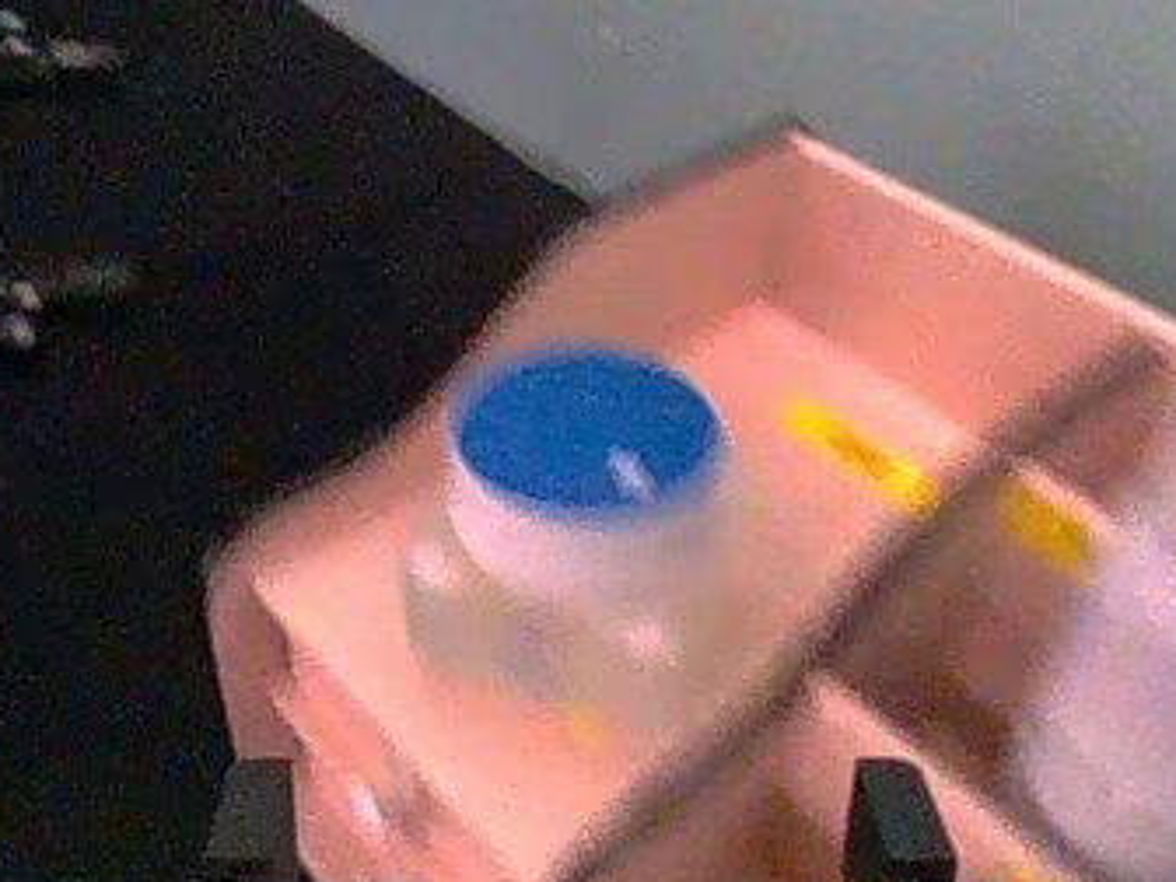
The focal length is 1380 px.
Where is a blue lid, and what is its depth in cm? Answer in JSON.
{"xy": [582, 432], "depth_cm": 26.4}
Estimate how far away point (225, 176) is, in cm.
61.3
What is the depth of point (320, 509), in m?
0.31
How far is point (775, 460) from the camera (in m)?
0.34
